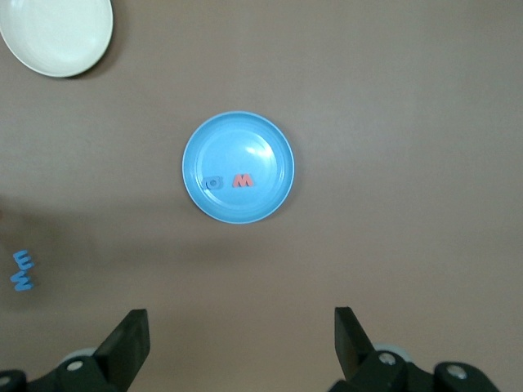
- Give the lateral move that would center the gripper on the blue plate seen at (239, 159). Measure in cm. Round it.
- Left by 3 centimetres.
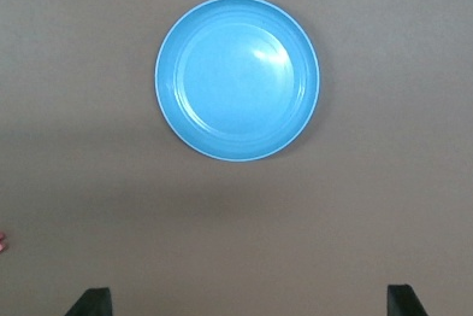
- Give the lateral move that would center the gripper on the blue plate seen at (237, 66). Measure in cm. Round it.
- Left by 4 centimetres.
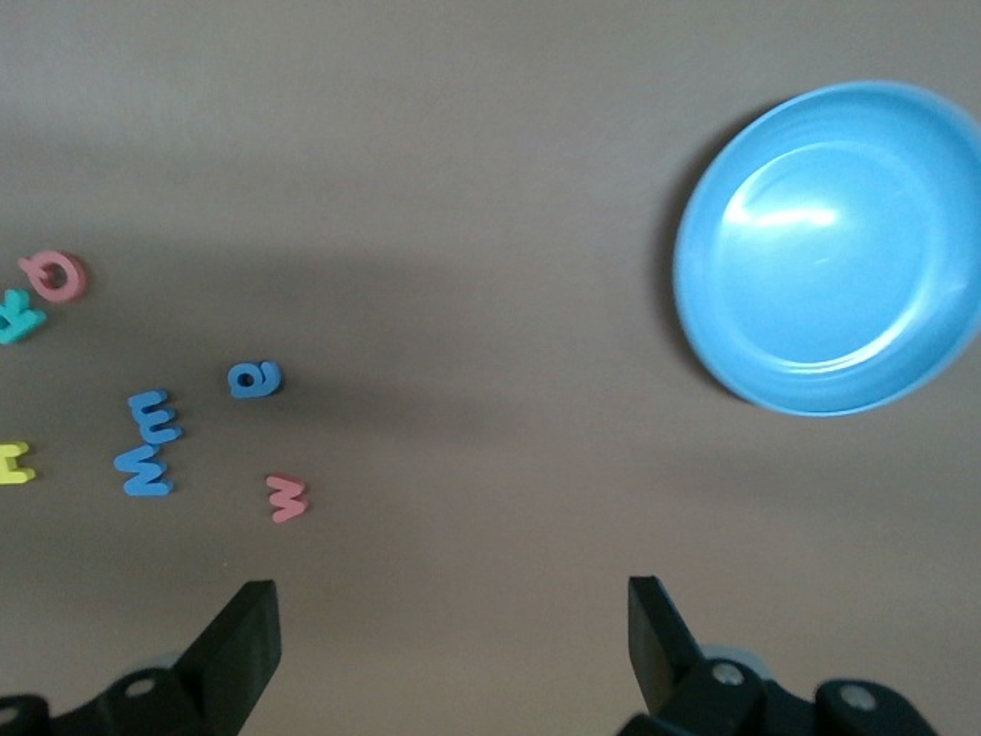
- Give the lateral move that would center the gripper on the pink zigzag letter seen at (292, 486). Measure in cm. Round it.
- Left by 13 centimetres.
